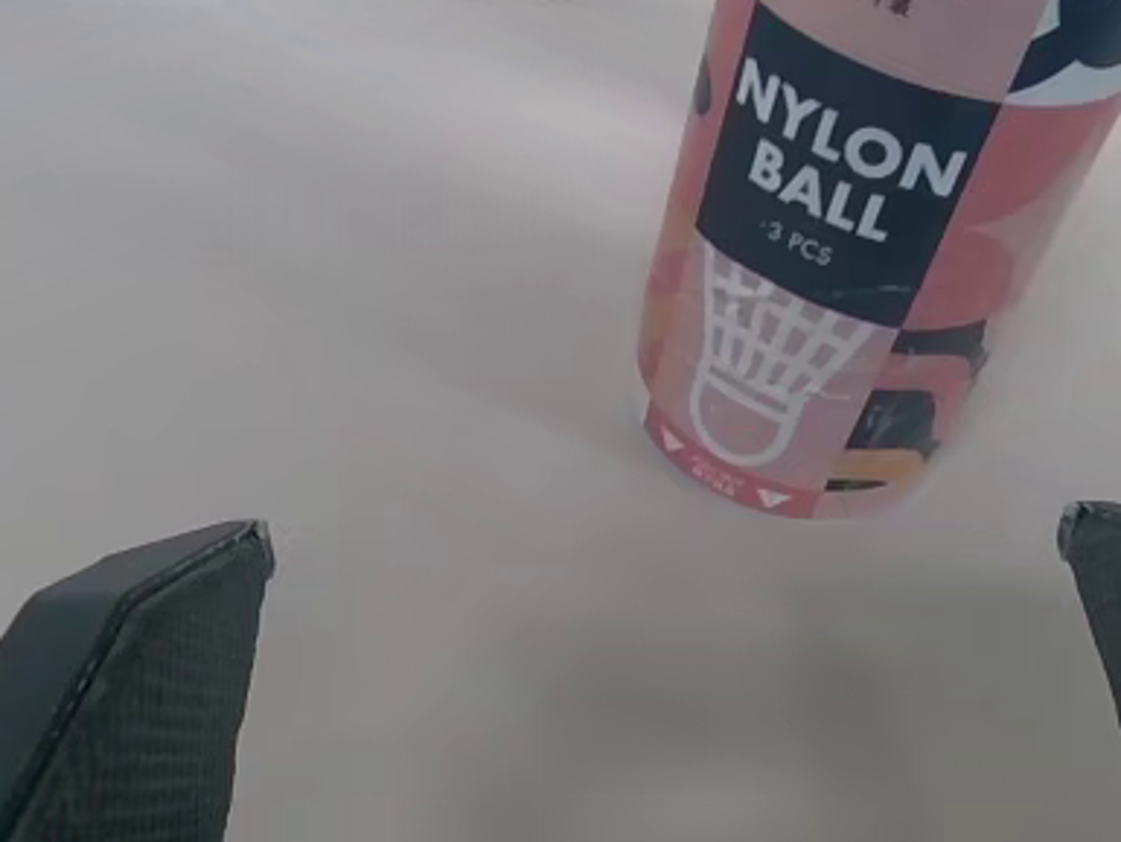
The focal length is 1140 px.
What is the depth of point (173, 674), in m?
0.079
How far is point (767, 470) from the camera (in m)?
0.202
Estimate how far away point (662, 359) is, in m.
0.207
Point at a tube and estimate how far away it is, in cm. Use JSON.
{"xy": [892, 196], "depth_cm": 16.1}
